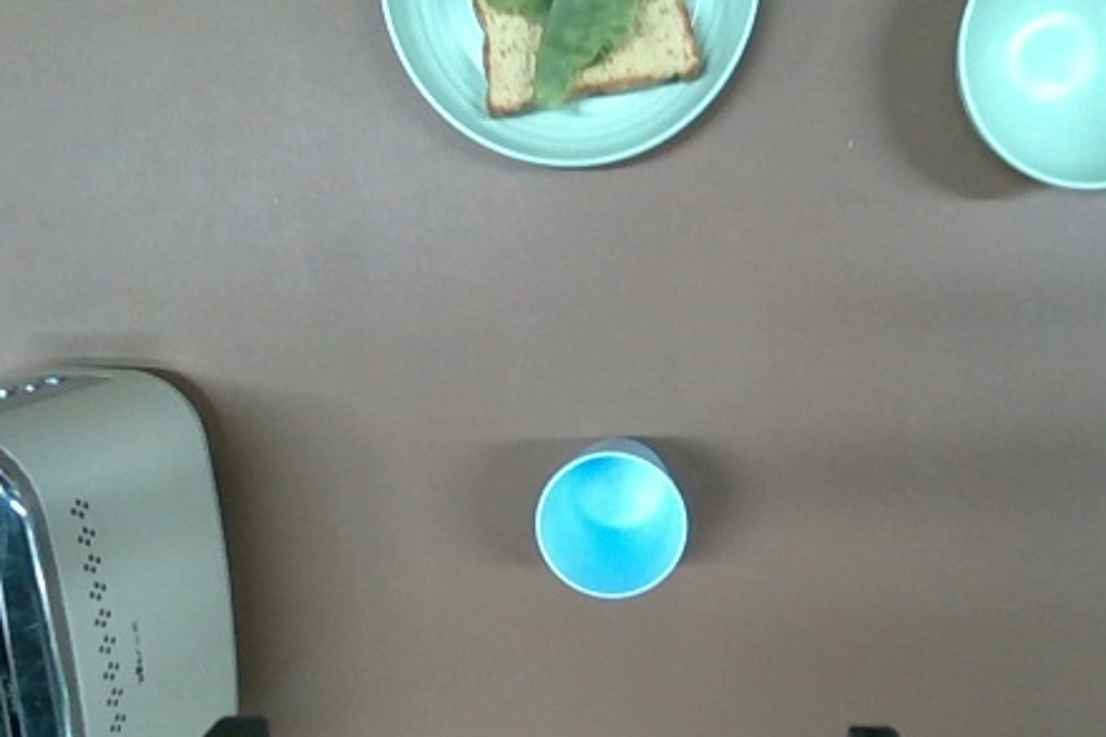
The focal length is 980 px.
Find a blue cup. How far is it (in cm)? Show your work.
Position in the image: (609, 514)
Edge pixels: (559, 577), (665, 470)
Apparent span = √((665 − 559)² + (577 − 470)²) = 151 px
Real span ≈ 8.7 cm
Depth = focal length × real span ÷ apparent span = 980 × 8.7 ÷ 151 = 56.5 cm
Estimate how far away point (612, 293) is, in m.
0.556
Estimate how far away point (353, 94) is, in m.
0.541
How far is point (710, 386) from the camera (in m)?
0.563
